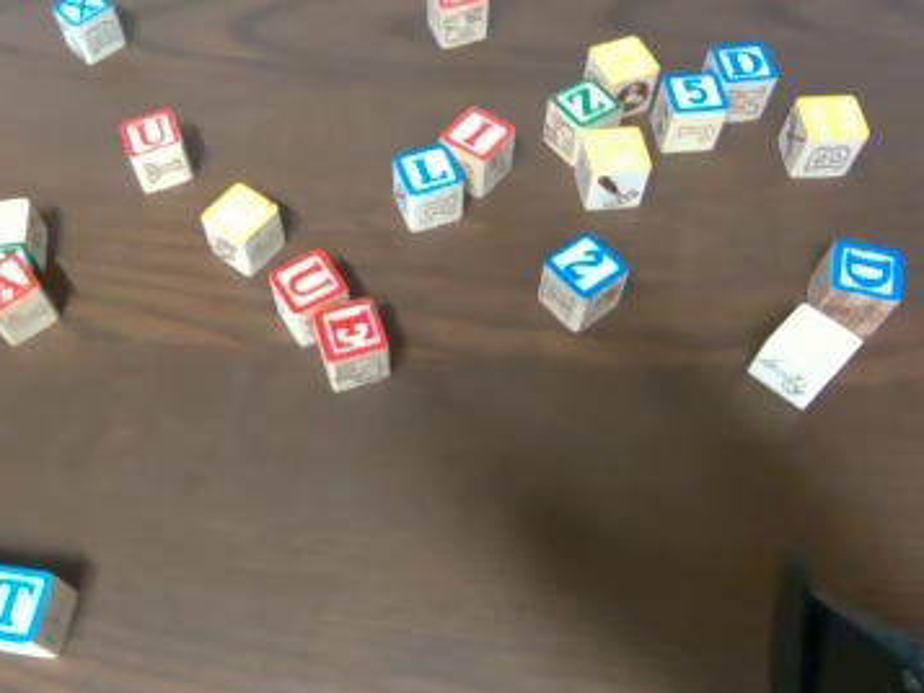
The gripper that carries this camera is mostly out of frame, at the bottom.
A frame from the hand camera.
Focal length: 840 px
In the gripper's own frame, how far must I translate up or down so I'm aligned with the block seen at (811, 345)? Down by 0.07 metres
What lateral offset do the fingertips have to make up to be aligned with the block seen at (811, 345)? Right by 0.21 metres
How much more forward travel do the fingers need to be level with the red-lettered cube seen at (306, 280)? 0.32 metres
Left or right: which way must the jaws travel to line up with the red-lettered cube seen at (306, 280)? Left
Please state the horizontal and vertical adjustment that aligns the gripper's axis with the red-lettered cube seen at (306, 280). Left by 0.02 metres; down by 0.06 metres
